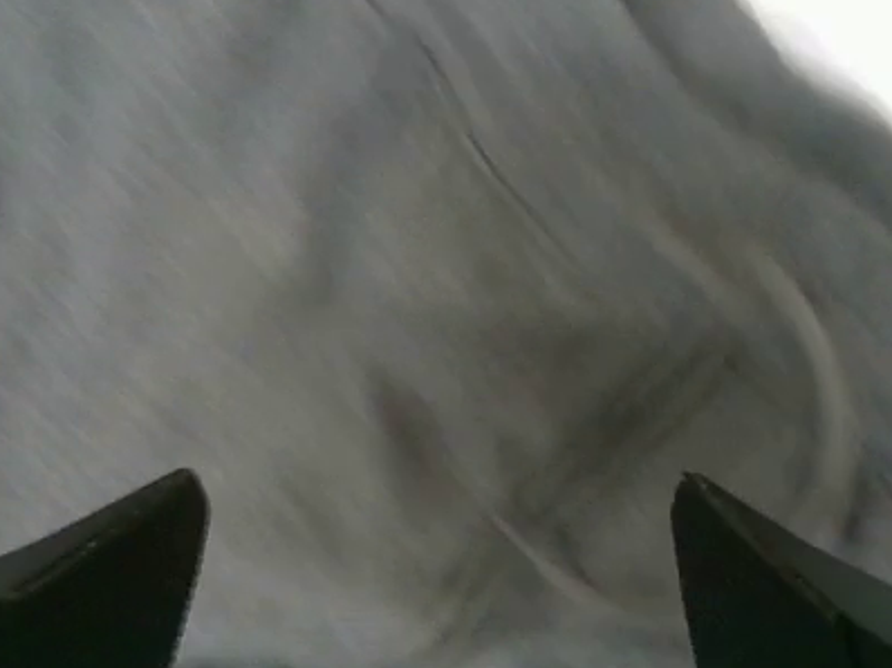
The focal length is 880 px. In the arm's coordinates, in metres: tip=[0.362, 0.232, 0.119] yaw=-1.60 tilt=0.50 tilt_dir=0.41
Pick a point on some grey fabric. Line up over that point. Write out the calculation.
Grey fabric: at (272, 173)
Spot straight below the gripper: (537, 291)
Error right in the picture ≈ -0.075 m
Error up in the picture ≈ 0.029 m
Picture right, in the arm's axes = (cos(yaw), sin(yaw)) = (cos(-1.60), sin(-1.60)) = (-0.029, -1.000)
Picture up, in the arm's axes = (-sin(yaw), cos(yaw)) = (1.000, -0.029)
Move = error right × picture right + error up × picture up = -0.075 × (-0.029, -1.000) + 0.029 × (1.000, -0.029) = (0.031, 0.074) m
Goal = tip + move = (0.362, 0.232) + (0.031, 0.074) = (0.393, 0.306) m
Length of the move = √(0.031² + 0.074²) = 0.080 m
Lined up already (within 0.02 m)? 0.080 ≥ 0.02, so no
